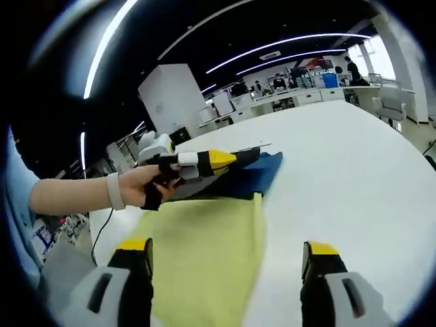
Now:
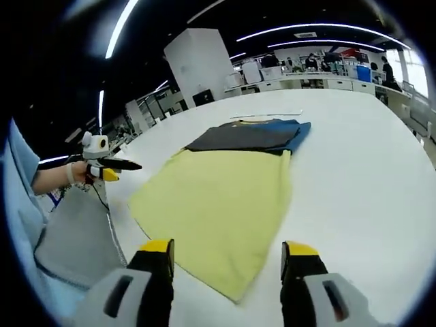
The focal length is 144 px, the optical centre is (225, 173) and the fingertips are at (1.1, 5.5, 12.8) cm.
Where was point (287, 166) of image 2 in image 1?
[259, 209]
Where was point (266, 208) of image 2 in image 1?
[240, 263]
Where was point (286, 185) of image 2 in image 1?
[259, 231]
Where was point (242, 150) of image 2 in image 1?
[213, 198]
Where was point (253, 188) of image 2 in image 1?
[225, 241]
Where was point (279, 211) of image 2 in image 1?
[254, 264]
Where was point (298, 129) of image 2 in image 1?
[268, 165]
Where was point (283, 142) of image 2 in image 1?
[254, 182]
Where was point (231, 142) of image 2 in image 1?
[203, 188]
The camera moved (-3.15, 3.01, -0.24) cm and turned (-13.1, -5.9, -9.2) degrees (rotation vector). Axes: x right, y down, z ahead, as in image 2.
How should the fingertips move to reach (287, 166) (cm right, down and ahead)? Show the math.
Match in image 1: (259, 209)
Lens distortion: too large to triangulate
Estimated depth ≈ 21.6 cm
Right of the camera ≈ 10.0 cm
Down from the camera ≈ -1.1 cm
From the fingertips = (right, down, depth) - fingertips = (10.0, -1.1, 21.6) - (1.1, 5.5, 12.8) = (8.9, -6.6, 8.8) cm
Would closing now pinch that exact spot? no
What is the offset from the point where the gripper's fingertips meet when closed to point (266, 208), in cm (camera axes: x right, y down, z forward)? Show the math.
Match in image 1: (240, 263)
Lens distortion: too large to triangulate
Estimated depth ≈ 17.4 cm
Right of the camera ≈ 5.3 cm
Down from the camera ≈ 4.5 cm
From the fingertips = (right, down, depth) - fingertips = (5.3, 4.5, 17.4) - (1.1, 5.5, 12.8) = (4.2, -1.0, 4.6) cm
Would closing now pinch that exact spot? no
